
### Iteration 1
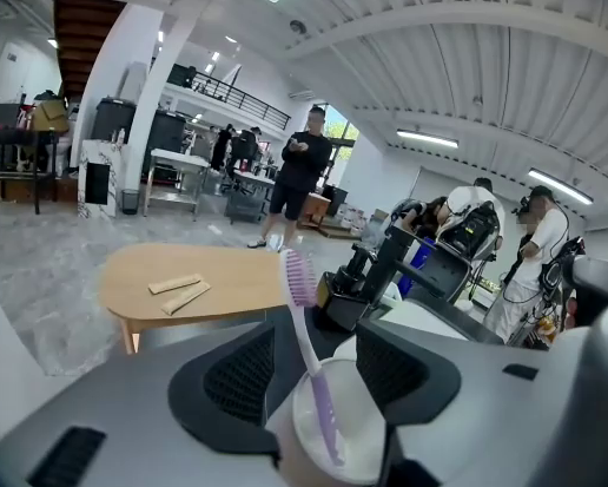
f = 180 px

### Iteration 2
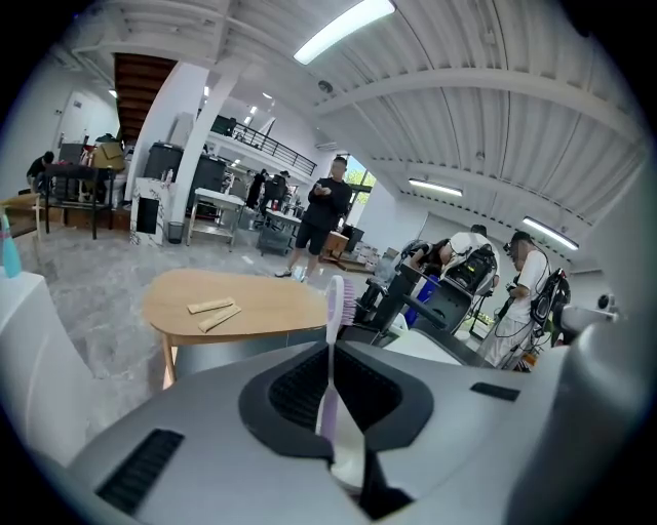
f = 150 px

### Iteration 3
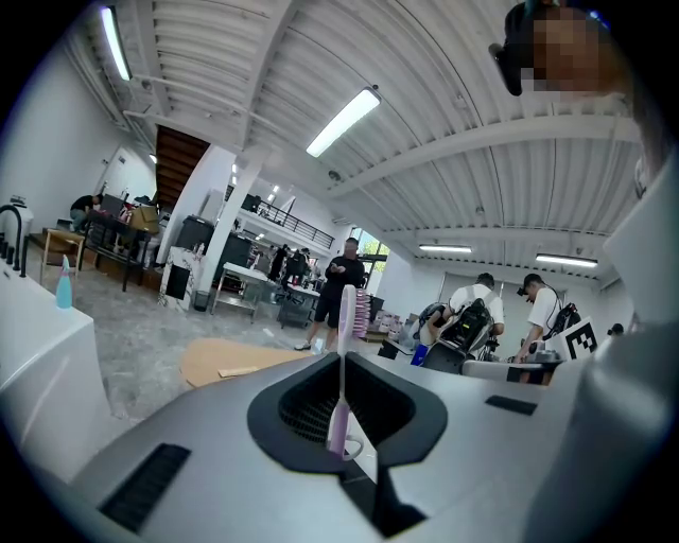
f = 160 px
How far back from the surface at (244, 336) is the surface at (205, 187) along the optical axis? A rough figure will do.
That's about 0.6 metres.
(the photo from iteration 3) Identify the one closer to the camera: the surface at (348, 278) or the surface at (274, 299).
Going with the surface at (348, 278).
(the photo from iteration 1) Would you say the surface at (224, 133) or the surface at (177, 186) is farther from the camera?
The surface at (224, 133) sits farther back.
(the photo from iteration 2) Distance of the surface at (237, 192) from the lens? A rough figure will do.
2.4 metres, roughly.
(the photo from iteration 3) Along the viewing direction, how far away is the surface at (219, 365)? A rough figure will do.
Estimated at 0.6 metres.
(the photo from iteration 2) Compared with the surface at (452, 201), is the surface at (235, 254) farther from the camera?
No
